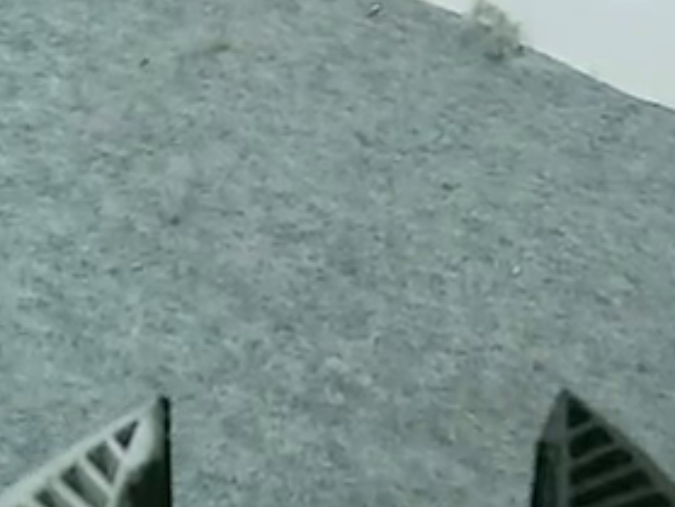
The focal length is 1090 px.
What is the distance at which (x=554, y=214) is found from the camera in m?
0.344

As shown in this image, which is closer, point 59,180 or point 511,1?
point 59,180

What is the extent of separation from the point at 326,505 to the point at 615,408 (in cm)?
8.6

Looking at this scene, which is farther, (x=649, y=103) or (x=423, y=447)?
(x=649, y=103)

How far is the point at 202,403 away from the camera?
0.259 meters

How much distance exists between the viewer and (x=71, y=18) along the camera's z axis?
0.372 m

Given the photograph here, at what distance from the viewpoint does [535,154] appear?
14.43 inches

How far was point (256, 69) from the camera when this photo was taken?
37.1 cm

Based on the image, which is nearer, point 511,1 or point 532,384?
point 532,384

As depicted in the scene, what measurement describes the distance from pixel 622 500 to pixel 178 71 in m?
0.274

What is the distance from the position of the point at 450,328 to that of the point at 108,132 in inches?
4.72

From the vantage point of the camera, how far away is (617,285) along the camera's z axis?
325mm

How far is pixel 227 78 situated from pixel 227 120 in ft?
0.077

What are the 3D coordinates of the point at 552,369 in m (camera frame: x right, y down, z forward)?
(0.057, 0.031, 0.292)

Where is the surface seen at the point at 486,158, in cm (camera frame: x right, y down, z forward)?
(4.8, -3.1, 35.8)

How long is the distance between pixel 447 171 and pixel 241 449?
0.440 ft

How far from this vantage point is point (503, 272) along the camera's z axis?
0.318m

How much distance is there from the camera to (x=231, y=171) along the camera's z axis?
0.327 m

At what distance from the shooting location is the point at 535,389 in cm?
28.6

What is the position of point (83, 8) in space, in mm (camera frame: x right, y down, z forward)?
(-88, -85, 379)

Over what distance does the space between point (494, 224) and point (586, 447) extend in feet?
0.699
